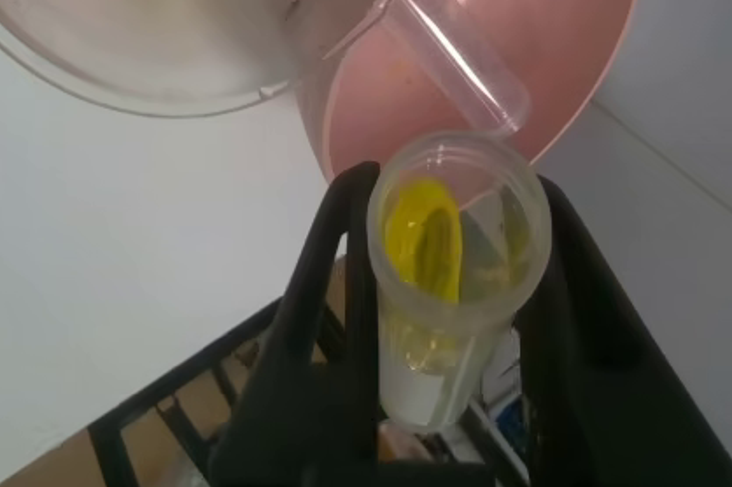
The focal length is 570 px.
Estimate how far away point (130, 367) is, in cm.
33.2
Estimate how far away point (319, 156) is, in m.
0.196
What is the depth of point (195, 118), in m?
0.242
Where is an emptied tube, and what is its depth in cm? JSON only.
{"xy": [456, 51], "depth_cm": 27.4}
